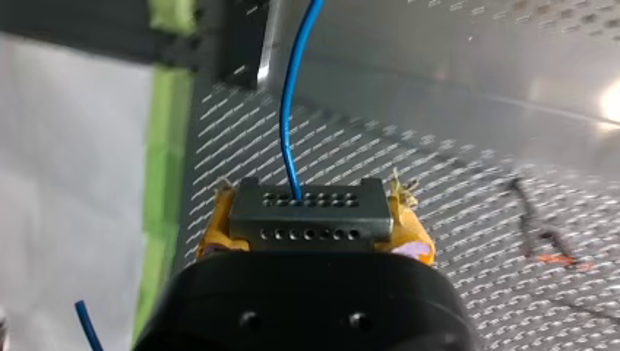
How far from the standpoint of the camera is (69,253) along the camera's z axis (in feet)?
2.209

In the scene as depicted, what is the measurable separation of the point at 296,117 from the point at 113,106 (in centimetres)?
24.7

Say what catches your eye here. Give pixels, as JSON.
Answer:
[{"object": "connector", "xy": [307, 215]}]

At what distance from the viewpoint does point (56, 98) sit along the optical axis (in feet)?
1.946

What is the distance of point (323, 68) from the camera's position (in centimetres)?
46.0

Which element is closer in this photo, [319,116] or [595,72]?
[595,72]

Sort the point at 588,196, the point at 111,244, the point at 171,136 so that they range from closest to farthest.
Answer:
the point at 588,196 → the point at 171,136 → the point at 111,244

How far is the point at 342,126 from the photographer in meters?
0.474

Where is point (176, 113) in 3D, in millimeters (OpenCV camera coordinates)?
(-159, -81, 527)

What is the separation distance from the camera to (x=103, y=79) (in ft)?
1.836

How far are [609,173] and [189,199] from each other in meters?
0.461

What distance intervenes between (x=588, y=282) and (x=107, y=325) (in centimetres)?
65.1

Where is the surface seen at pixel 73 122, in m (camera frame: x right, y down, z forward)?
(-0.319, -0.079, 0.597)

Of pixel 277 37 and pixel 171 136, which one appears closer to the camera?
pixel 277 37

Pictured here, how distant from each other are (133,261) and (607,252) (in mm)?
578

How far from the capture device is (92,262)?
0.645 metres

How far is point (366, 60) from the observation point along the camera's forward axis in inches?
17.54

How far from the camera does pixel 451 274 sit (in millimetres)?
494
